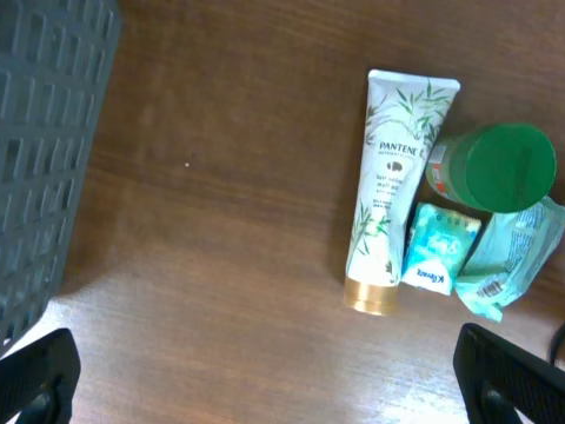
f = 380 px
**Verify: width of the pale green pouch @ (520,239) > 3.5 cm?**
Yes.

